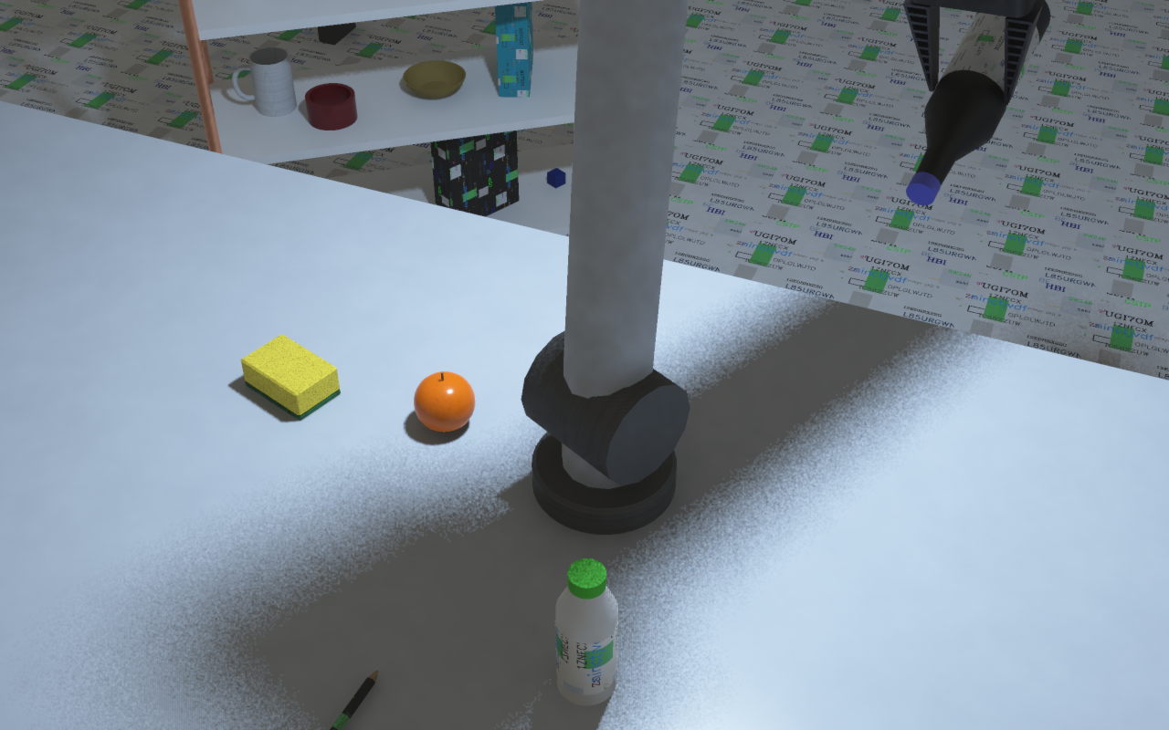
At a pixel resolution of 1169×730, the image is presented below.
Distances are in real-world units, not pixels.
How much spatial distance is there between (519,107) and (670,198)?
41.7 centimetres

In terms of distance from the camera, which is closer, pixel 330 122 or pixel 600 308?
pixel 600 308

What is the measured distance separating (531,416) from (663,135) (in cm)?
32.9

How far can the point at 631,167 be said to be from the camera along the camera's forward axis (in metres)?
1.05

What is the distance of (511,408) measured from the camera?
139.7 centimetres

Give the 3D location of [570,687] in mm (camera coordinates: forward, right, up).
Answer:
(1109, -12, -263)

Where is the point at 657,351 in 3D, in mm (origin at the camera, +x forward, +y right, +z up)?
(1466, 78, 14)

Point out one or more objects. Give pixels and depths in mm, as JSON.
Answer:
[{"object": "sponge", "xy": [290, 377], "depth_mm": 1377}]

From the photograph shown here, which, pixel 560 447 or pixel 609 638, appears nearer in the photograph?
pixel 609 638

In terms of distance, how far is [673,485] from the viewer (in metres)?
1.28

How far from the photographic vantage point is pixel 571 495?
125.3cm

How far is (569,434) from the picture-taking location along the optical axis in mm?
1212

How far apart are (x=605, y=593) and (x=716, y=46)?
8.133ft

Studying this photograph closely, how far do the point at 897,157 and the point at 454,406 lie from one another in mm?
1861

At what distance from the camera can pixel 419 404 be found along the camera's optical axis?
1.34 m

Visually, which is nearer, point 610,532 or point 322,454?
point 610,532

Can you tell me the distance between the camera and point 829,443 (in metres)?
1.36

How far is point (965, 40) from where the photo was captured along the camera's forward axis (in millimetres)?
1463
